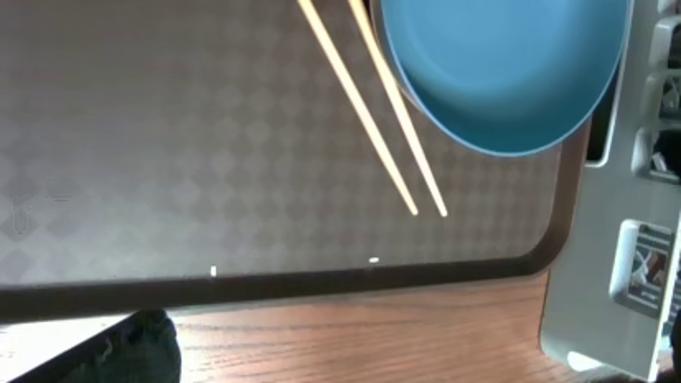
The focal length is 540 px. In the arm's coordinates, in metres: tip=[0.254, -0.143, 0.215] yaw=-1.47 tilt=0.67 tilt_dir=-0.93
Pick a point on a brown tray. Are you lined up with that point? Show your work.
Brown tray: at (132, 151)
Spot straight below the gripper: (177, 161)
Error right in the picture ≈ -0.020 m
Error up in the picture ≈ 0.007 m
Picture right, in the arm's axes = (cos(yaw), sin(yaw)) = (cos(-1.47), sin(-1.47)) = (0.101, -0.995)
Picture up, in the arm's axes = (-sin(yaw), cos(yaw)) = (0.995, 0.101)
Move = error right × picture right + error up × picture up = -0.020 × (0.101, -0.995) + 0.007 × (0.995, 0.101) = (0.005, 0.021) m
Target = tip + move = (0.254, -0.143) + (0.005, 0.021) = (0.259, -0.122) m
Distance to move = √(0.005² + 0.021²) = 0.022 m
Lined up (within 0.02 m)? 0.022 ≥ 0.02, so no
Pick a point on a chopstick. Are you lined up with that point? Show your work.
Chopstick: at (327, 40)
Spot straight below the gripper: (177, 161)
Error right in the picture ≈ 0.084 m
Error up in the picture ≈ 0.066 m
Picture right, in the arm's axes = (cos(yaw), sin(yaw)) = (cos(-1.47), sin(-1.47)) = (0.101, -0.995)
Picture up, in the arm's axes = (-sin(yaw), cos(yaw)) = (0.995, 0.101)
Move = error right × picture right + error up × picture up = 0.084 × (0.101, -0.995) + 0.066 × (0.995, 0.101) = (0.074, -0.077) m
Target = tip + move = (0.254, -0.143) + (0.074, -0.077) = (0.328, -0.220) m
Distance to move = √(0.074² + (-0.077)²) = 0.107 m
Lined up (within 0.02 m)? 0.107 ≥ 0.02, so no
